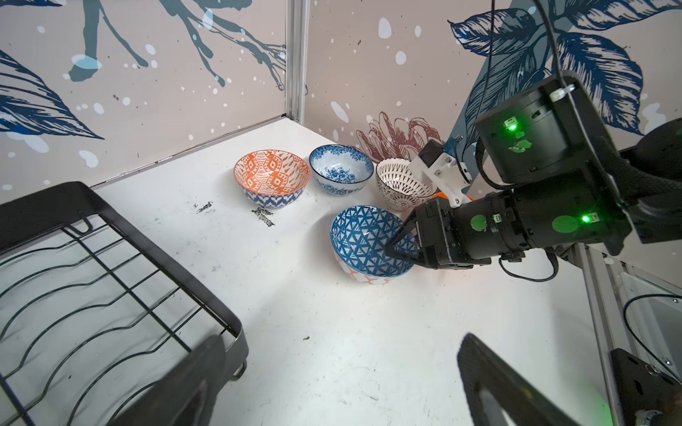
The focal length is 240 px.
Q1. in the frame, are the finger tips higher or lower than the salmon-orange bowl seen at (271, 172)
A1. Lower

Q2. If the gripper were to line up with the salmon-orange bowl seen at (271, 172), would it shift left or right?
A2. Left

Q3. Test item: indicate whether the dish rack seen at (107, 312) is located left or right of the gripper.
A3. Left

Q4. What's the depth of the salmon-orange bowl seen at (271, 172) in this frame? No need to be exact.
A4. 0.43 m

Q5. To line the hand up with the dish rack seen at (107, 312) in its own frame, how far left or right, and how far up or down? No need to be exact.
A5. 0.24 m to the left, 0.12 m down

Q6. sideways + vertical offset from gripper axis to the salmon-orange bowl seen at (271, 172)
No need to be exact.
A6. 0.12 m to the left, 0.05 m down

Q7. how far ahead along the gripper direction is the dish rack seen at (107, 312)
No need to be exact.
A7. 0.12 m

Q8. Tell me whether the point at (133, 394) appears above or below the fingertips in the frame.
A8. Below

